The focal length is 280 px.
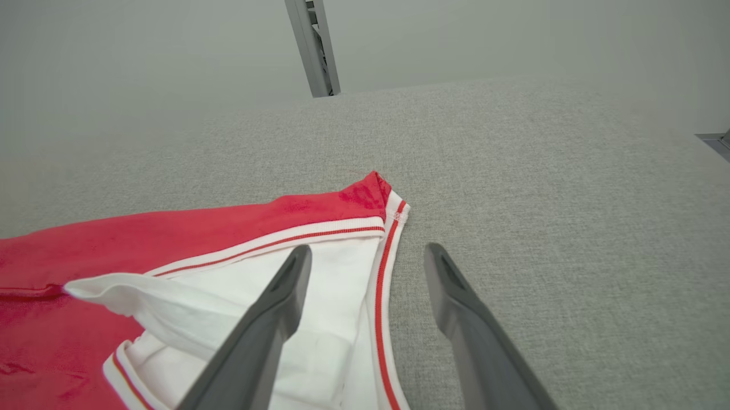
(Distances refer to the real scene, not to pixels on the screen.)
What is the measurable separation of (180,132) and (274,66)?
13.20 inches

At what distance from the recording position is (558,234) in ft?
0.58

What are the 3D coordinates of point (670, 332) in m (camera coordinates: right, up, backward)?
(0.156, -0.065, -0.133)

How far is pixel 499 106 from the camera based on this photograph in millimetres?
291

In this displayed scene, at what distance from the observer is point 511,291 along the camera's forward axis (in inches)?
6.16

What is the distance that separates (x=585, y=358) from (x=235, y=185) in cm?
26.0

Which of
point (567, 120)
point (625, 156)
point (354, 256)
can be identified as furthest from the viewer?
point (567, 120)

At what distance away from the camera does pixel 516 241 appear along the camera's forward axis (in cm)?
17.7

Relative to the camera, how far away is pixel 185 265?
179 mm

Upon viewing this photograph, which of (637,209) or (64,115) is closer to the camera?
(637,209)

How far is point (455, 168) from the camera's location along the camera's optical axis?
229 millimetres

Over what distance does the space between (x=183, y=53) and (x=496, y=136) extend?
2.100 feet

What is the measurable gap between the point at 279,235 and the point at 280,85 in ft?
1.81

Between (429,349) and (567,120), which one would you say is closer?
(429,349)

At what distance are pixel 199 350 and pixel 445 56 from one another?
0.63 metres

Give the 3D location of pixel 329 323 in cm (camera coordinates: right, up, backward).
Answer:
(-1.6, -5.9, -13.9)

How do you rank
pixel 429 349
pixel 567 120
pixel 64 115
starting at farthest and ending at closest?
pixel 64 115, pixel 567 120, pixel 429 349

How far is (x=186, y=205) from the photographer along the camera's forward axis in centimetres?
23.5

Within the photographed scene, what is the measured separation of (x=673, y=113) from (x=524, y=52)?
37.9 cm

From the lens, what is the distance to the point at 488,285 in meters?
0.16

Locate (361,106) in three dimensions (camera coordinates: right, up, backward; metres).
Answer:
(-0.001, 0.112, -0.324)

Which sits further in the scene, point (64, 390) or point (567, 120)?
point (567, 120)

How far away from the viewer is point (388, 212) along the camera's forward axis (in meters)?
0.19
